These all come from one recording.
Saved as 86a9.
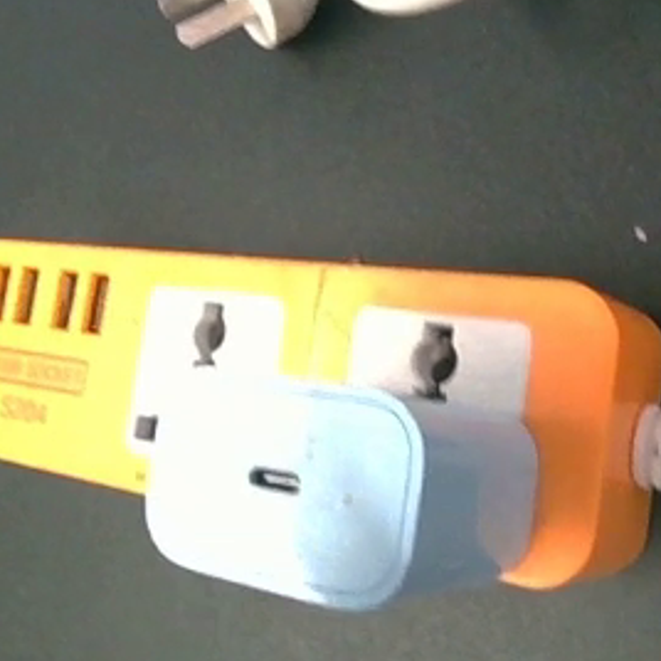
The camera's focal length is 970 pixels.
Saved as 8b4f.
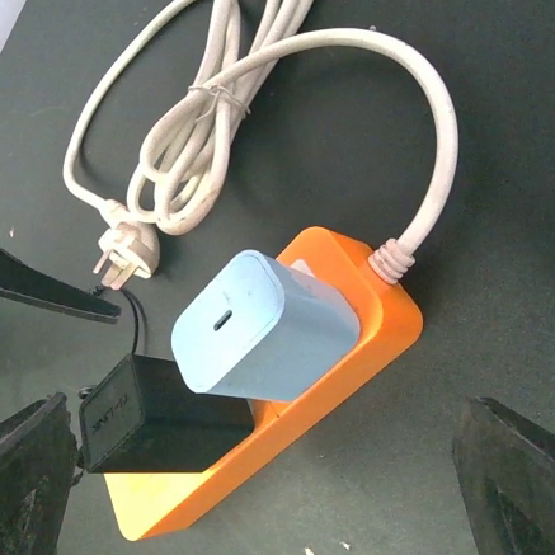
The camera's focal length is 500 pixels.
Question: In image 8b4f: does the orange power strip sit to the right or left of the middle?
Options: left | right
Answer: left

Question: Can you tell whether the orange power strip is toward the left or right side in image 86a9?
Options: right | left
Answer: left

